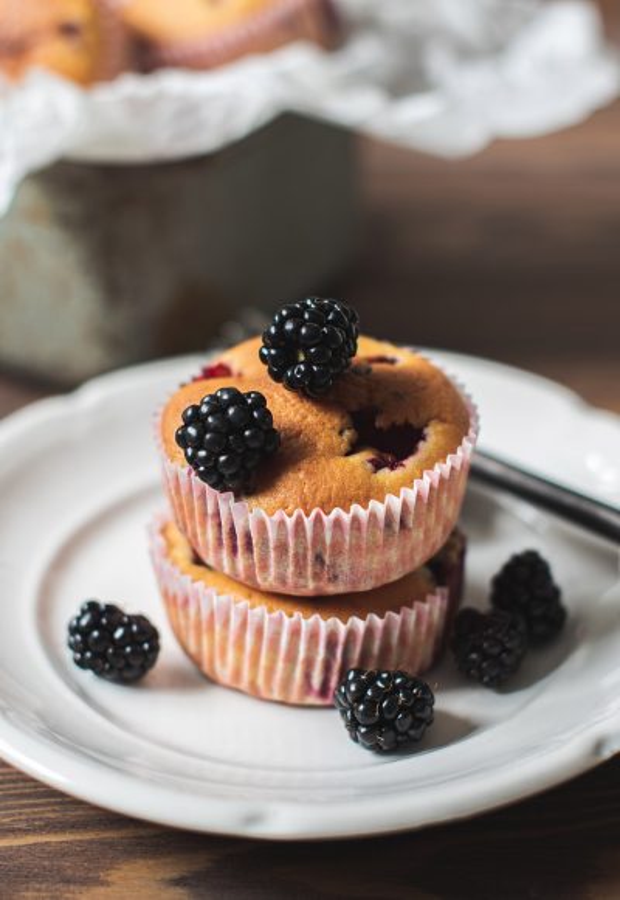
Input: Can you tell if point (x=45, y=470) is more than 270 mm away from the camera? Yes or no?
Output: Yes
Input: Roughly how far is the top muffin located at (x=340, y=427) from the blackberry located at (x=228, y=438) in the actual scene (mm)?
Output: 32 mm
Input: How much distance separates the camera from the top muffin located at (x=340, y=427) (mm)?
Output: 444 mm
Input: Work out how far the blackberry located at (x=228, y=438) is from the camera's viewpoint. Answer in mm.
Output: 422 mm
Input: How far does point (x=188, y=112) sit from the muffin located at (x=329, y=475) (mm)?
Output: 169 mm
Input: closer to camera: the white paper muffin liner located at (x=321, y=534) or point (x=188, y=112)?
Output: The white paper muffin liner located at (x=321, y=534)
